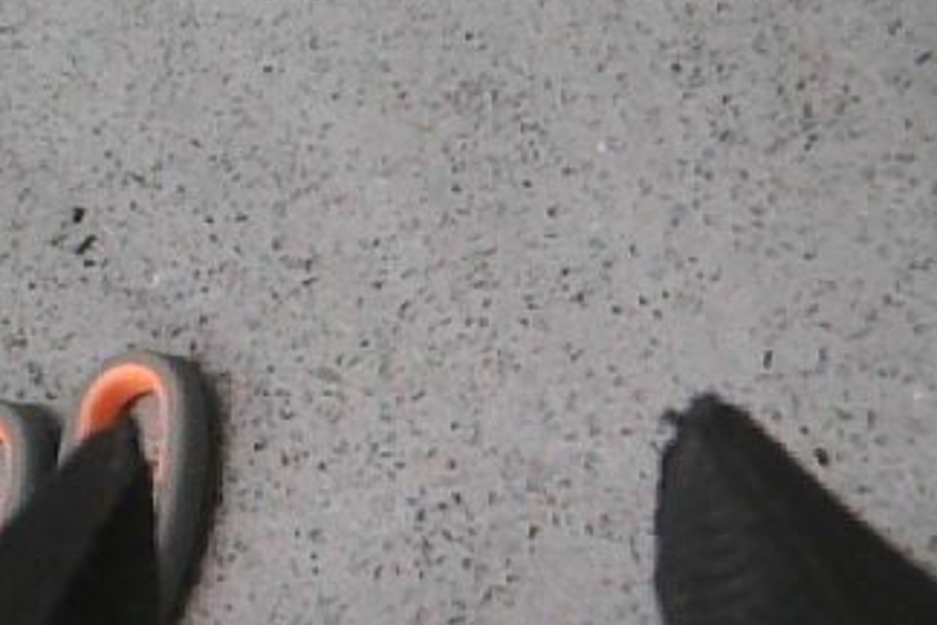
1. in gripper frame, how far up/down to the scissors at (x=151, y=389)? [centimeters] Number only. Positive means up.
-8.8
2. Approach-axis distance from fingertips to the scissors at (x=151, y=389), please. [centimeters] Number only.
16.9
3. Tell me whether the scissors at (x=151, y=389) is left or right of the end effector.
left
